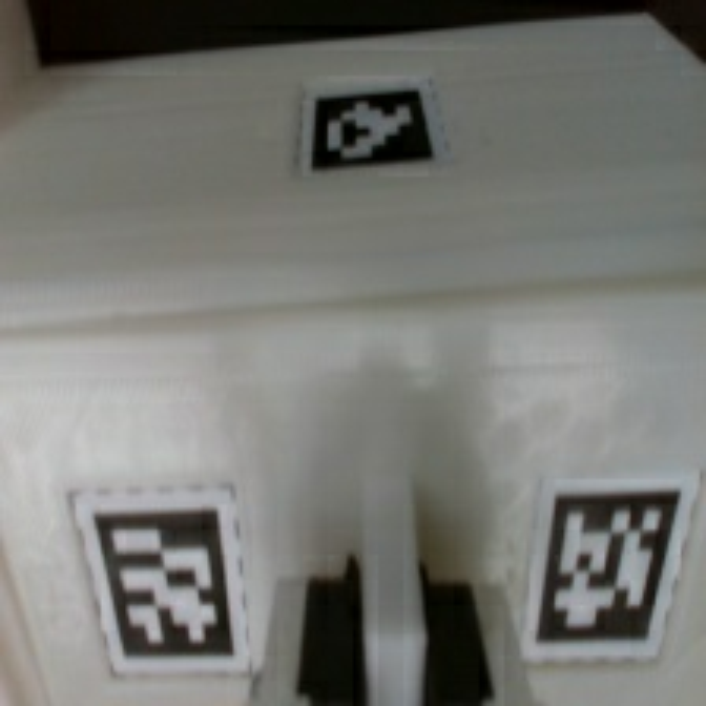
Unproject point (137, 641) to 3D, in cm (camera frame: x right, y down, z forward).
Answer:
(-3.8, 2.9, 8.7)

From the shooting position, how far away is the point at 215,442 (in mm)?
74

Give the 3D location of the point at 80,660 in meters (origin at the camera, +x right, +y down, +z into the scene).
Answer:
(-0.049, 0.031, 0.088)

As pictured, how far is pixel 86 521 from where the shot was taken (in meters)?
0.078

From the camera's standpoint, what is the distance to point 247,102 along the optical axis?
0.095m

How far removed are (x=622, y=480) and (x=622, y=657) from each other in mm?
25

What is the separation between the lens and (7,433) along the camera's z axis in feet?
0.238

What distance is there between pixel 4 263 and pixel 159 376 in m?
0.022

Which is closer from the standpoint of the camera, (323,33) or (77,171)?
(77,171)

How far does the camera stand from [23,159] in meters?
0.085

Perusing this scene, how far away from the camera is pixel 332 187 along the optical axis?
0.076 meters

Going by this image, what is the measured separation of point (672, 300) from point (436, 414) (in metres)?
0.033

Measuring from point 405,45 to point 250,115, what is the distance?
0.036 metres

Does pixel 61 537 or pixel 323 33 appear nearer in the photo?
pixel 61 537

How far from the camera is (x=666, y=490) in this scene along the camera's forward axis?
0.255 feet

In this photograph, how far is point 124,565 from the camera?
8.1cm

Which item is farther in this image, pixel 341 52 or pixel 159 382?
pixel 341 52

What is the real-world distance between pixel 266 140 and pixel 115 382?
3.3 cm

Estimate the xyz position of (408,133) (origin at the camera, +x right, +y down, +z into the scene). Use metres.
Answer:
(0.009, -0.020, 0.084)

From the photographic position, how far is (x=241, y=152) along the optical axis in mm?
83

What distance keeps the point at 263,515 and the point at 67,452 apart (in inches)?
1.14
